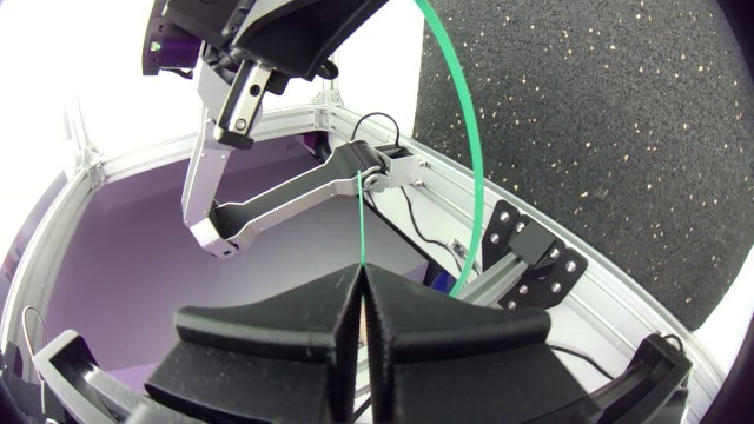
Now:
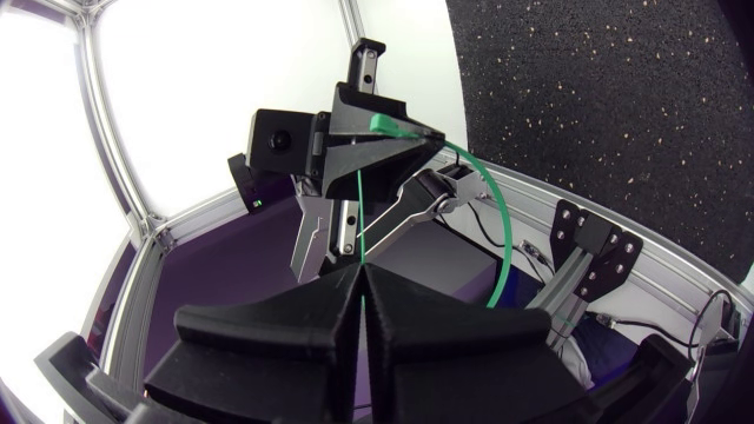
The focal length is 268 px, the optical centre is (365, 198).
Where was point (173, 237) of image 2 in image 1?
[105, 173]
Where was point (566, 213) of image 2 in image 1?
[504, 216]
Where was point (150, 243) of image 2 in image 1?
[81, 175]
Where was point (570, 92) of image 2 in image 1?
[534, 88]
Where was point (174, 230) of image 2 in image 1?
[108, 165]
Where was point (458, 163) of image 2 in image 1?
[398, 143]
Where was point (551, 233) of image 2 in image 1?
[485, 235]
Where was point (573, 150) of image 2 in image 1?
[524, 150]
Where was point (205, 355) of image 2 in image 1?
on the gripper
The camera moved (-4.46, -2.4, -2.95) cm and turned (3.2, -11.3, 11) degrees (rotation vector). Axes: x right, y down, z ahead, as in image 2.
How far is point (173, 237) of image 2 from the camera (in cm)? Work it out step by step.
Match in image 1: (105, 173)
Lens distortion: too large to triangulate
Depth ≈ 61.2 cm
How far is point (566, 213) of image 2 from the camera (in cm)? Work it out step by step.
Match in image 1: (504, 216)
Lens distortion: too large to triangulate
Depth ≈ 31.5 cm
